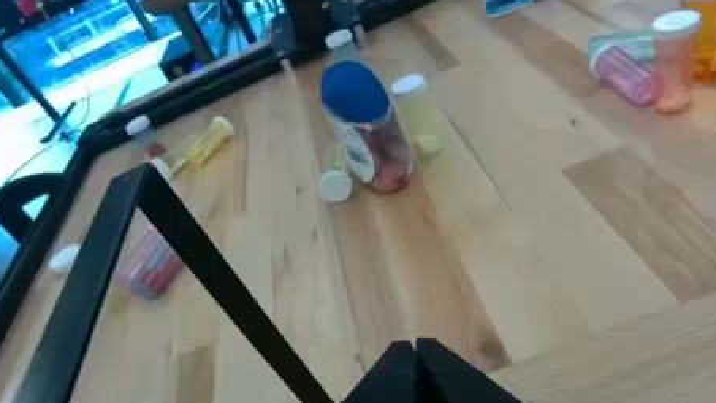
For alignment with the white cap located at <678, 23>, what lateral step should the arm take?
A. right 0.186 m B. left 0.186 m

A.

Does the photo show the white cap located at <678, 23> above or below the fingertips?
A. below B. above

B.

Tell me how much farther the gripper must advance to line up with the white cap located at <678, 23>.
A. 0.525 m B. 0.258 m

B.

